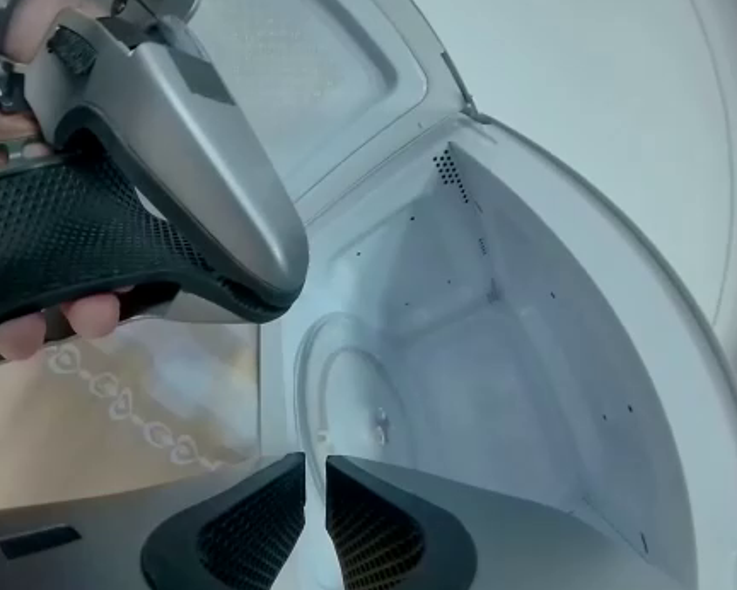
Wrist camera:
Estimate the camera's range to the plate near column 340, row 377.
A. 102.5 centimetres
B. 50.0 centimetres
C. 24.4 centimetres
C. 24.4 centimetres

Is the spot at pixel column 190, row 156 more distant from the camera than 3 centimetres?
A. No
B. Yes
B. Yes

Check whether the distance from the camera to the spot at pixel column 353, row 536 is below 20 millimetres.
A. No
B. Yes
A. No

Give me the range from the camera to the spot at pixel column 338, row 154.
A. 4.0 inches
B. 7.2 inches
B. 7.2 inches

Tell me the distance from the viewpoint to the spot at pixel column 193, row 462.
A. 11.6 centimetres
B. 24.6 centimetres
A. 11.6 centimetres

